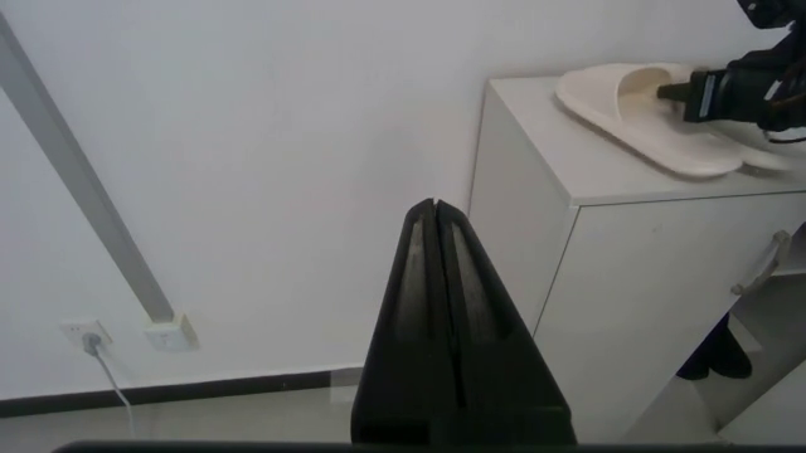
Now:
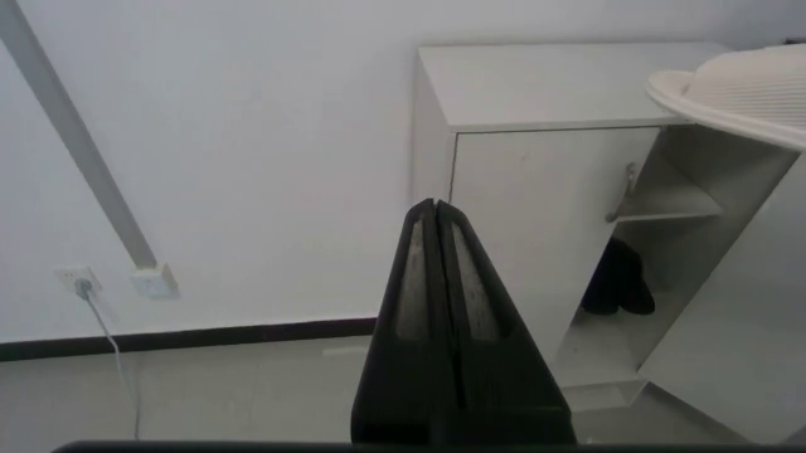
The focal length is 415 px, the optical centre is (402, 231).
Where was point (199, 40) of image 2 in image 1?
[231, 76]
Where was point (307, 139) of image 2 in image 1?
[351, 182]
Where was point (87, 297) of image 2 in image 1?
[96, 352]
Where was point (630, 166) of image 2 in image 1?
[778, 234]
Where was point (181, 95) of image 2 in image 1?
[208, 137]
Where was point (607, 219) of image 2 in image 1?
[734, 291]
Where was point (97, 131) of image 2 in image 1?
[109, 179]
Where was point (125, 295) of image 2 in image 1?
[138, 348]
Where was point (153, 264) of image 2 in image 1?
[170, 318]
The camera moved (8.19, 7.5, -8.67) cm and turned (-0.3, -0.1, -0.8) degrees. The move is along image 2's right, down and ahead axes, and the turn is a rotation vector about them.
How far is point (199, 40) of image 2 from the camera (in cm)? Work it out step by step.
In image 1: (231, 76)
Lens distortion: small
With the camera's turn undone = (231, 76) rotated by (0.3, 0.1, 0.8) degrees = (234, 71)
Disparity in x = 234 − 199 = 35 px
Pixels from centre = 234 − 402 = -168 px
Depth = (focal length × move right − pixels from centre × move ahead) ÷ disparity = (415 × 8.19 − (-168) × (-8.67)) ÷ 35 = (3398.85 − 1456.56) ÷ 35 = 1942.29 ÷ 35 = 55.5 cm
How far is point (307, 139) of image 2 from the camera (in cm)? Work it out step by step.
In image 1: (351, 182)
Lens distortion: small
With the camera's turn undone = (351, 182) rotated by (0.3, 0.1, 0.8) degrees = (352, 179)
Disparity in x = 352 − 307 = 45 px
Pixels from centre = 352 − 402 = -50 px
Depth = (focal length × move right − pixels from centre × move ahead) ÷ disparity = (415 × 8.19 − (-50) × (-8.67)) ÷ 45 = (3398.85 − 433.5) ÷ 45 = 2965.35 ÷ 45 = 65.9 cm
